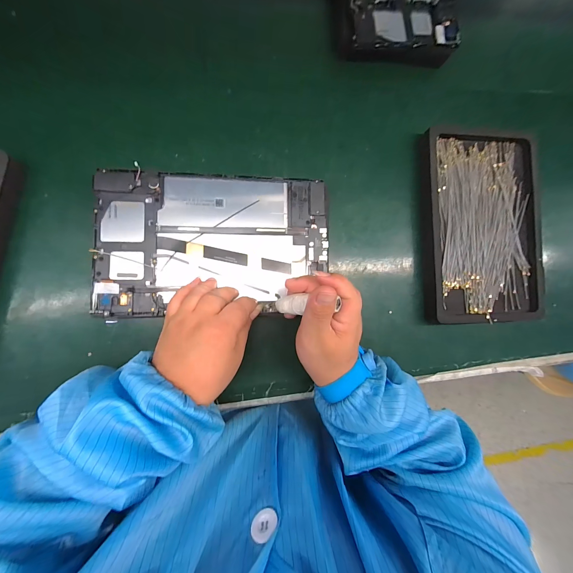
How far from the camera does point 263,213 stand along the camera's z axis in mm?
280

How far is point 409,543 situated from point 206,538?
139 millimetres

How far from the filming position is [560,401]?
1158 millimetres

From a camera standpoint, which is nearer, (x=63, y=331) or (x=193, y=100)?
(x=63, y=331)

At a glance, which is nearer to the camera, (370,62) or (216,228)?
(216,228)

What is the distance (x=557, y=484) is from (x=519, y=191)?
70.71 inches

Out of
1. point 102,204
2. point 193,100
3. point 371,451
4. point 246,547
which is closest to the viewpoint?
point 246,547

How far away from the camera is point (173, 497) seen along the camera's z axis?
0.627ft

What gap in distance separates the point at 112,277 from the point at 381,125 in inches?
14.45

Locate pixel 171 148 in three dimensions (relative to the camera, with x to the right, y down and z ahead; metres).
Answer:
(-0.132, -0.158, 0.291)

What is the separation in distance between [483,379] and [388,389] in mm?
1335

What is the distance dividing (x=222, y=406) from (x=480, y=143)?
46.8 cm

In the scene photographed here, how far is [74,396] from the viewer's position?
0.605 ft

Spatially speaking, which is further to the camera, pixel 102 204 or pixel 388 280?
pixel 388 280

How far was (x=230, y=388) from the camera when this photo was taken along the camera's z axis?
11.62 inches

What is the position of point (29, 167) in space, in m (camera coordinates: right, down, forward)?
(-0.270, -0.125, 0.266)

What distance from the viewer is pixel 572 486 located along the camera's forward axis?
49.98 inches

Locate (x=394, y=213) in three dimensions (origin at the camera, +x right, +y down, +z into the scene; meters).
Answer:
(0.142, -0.096, 0.332)

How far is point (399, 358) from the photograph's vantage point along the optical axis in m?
0.324

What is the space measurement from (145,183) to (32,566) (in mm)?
300

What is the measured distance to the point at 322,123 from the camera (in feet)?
1.043

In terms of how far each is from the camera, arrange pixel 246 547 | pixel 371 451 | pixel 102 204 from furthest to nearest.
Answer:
pixel 102 204 > pixel 371 451 > pixel 246 547

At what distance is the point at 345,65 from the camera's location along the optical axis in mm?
327
